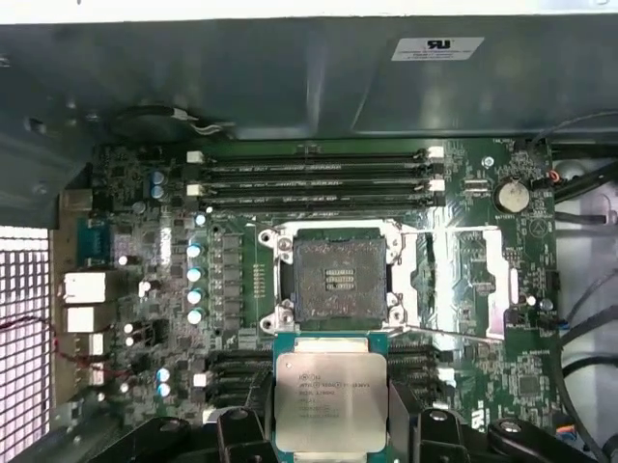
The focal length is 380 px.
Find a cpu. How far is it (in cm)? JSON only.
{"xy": [330, 391], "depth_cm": 14.9}
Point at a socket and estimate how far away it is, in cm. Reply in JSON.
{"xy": [341, 281], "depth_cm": 25.8}
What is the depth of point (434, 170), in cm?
26.0
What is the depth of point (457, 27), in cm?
13.5
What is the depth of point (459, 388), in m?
0.260
